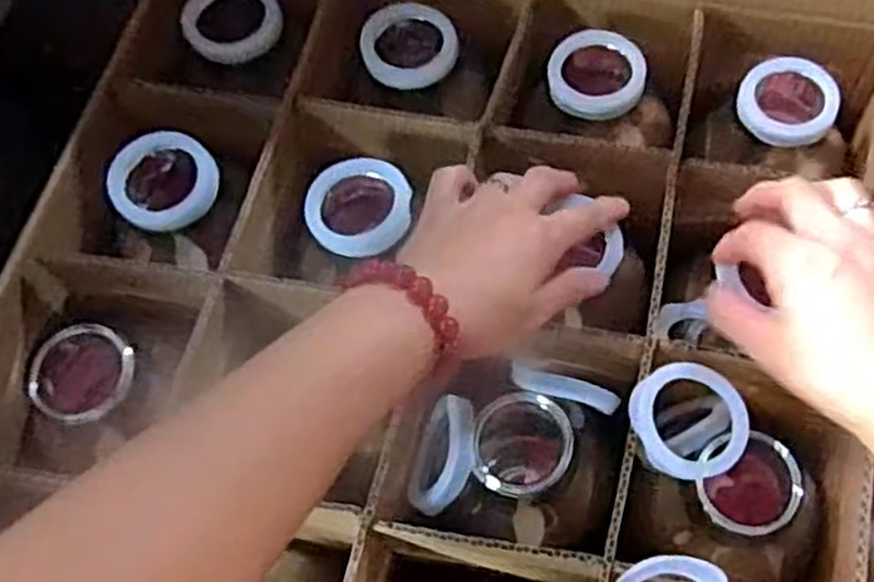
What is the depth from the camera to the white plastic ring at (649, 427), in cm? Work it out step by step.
Opposite edges: (629, 422), (749, 422)
Physical span across the line of sight: about 5.7 cm
Span in pixels = 749 - 629 = 120 px
Focal length: about 920 px
Distance = focal length * physical span / span in pixels = 920 * 5.7 / 120 = 43.7 cm
